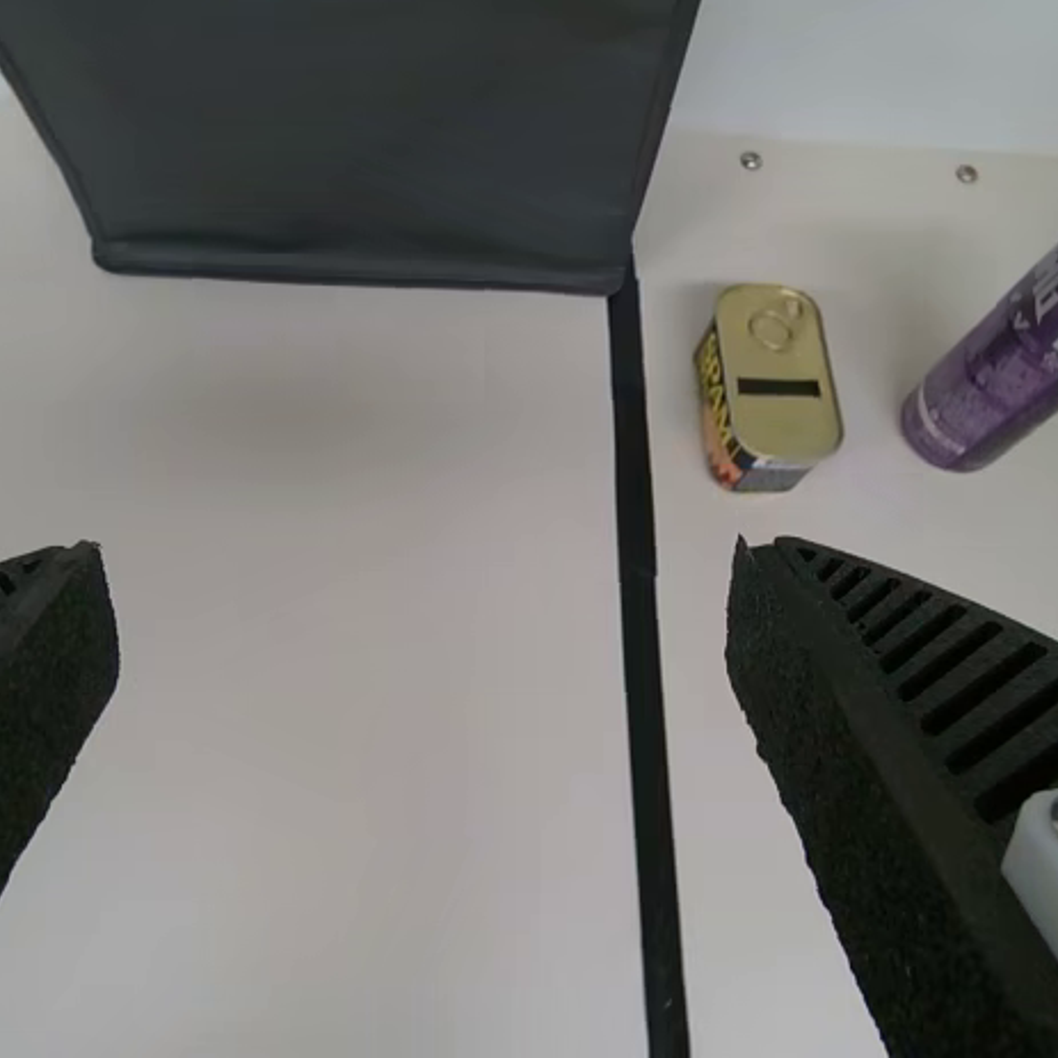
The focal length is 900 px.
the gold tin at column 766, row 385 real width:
0.064 m
